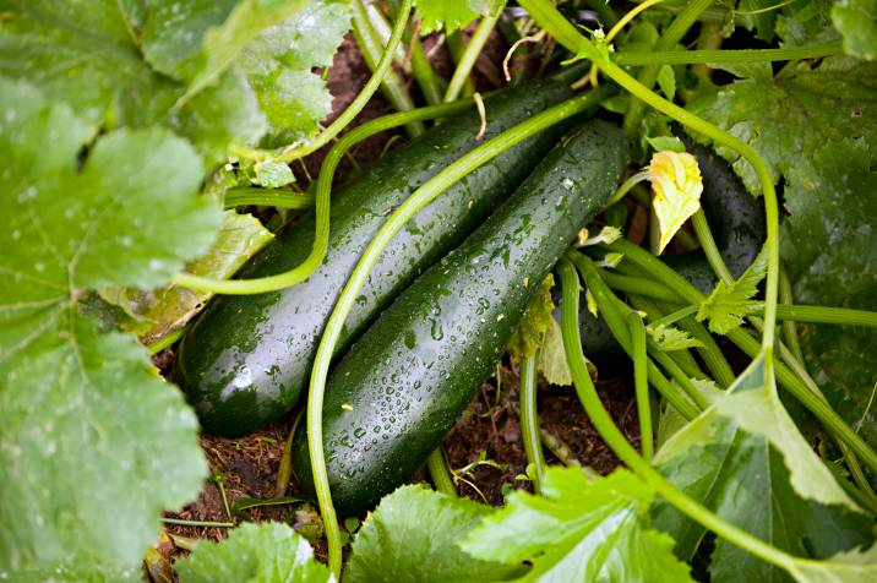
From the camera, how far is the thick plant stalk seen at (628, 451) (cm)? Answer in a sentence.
From the lens, the thick plant stalk seen at (628, 451) is about 62.3 cm away.
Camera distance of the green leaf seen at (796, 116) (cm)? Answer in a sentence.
From where the picture was taken, the green leaf seen at (796, 116) is about 75.4 cm away.
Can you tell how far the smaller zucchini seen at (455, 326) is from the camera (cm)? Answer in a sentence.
The distance between the lens and the smaller zucchini seen at (455, 326) is 71.5 cm.
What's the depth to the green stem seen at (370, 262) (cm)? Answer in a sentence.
The estimated depth of the green stem seen at (370, 262) from the camera is 69.8 cm.
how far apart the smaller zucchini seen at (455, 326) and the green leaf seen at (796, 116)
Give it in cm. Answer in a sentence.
From the smaller zucchini seen at (455, 326) to the green leaf seen at (796, 116) it is 24.1 cm.
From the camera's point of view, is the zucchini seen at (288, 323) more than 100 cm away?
no
